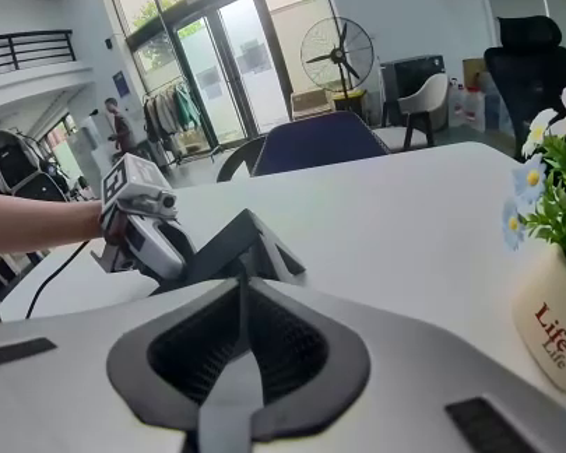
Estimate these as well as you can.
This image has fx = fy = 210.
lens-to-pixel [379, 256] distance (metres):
0.26
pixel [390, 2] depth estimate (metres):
1.61
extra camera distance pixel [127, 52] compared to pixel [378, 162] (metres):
1.78
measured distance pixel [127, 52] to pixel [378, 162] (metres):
4.38
